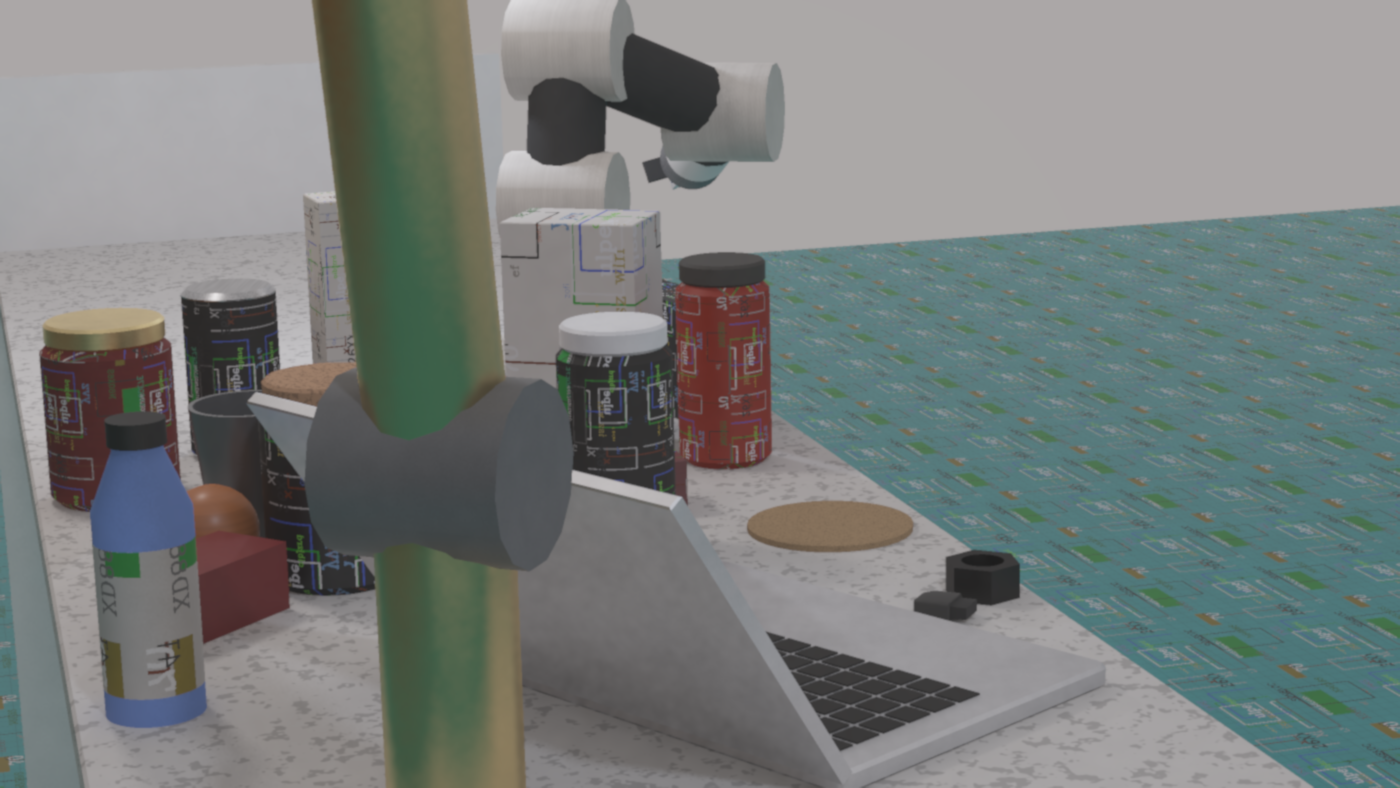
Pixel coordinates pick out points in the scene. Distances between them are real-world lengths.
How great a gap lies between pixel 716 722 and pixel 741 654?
88 mm

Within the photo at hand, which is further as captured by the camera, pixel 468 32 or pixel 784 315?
pixel 784 315

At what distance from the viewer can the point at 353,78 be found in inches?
37.14

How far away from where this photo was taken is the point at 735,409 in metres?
1.748

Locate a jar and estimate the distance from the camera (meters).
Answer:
(724,360), 1.740 meters

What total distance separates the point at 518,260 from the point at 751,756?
2.119 feet

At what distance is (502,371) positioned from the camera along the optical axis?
1.007 metres

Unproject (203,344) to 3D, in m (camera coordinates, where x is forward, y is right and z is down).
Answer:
(1.787, -0.346, -0.034)

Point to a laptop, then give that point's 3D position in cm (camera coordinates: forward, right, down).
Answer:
(712, 665), at (116.8, 0.6, 12.4)

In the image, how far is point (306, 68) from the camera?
9.038 ft

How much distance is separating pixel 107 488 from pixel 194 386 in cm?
53.3

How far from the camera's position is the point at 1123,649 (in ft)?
11.094

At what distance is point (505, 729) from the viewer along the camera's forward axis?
3.383 ft

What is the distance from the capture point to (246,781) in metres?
1.218

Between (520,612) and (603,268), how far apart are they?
1.786ft

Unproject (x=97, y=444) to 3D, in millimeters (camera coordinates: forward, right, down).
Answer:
(1674, -393, 33)

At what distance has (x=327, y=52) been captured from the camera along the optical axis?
3.111 ft

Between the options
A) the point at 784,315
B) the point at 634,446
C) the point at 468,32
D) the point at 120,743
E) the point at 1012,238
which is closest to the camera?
the point at 468,32

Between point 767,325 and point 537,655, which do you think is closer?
point 537,655
